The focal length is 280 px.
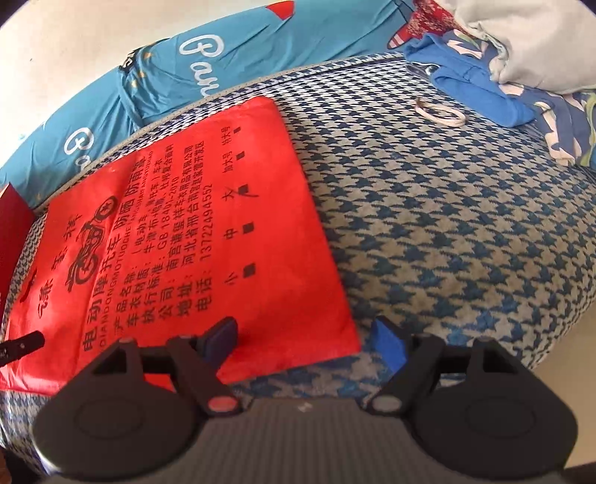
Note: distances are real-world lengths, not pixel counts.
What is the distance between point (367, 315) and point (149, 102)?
53.5cm

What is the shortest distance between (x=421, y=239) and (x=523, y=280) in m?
0.09

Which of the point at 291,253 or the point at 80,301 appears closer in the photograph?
the point at 291,253

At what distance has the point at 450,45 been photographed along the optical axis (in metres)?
0.29

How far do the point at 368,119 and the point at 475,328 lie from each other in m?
0.27

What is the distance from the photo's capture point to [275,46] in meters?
0.42

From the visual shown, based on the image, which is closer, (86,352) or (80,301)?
(86,352)

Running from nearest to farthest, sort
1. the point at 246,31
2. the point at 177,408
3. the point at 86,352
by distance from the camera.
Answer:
the point at 177,408 → the point at 86,352 → the point at 246,31

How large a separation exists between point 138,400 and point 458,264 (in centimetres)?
19.3

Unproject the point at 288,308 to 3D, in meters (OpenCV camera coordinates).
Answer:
(-0.010, 0.032, 0.176)

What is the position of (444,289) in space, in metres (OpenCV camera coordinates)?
(0.093, 0.021, 0.165)

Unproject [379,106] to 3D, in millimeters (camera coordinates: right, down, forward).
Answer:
(102, -204, 323)

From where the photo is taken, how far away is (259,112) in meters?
0.34

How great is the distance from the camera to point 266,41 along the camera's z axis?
40.7 centimetres

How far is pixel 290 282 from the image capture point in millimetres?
188

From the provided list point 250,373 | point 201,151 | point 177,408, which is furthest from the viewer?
point 201,151

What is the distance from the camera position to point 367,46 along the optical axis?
1.455 ft

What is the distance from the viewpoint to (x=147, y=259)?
0.24 meters

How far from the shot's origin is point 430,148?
25.4 cm

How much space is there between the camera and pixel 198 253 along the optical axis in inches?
8.91

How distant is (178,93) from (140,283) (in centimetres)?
40.1

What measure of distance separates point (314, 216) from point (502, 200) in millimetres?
166

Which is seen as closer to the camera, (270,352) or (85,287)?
(270,352)
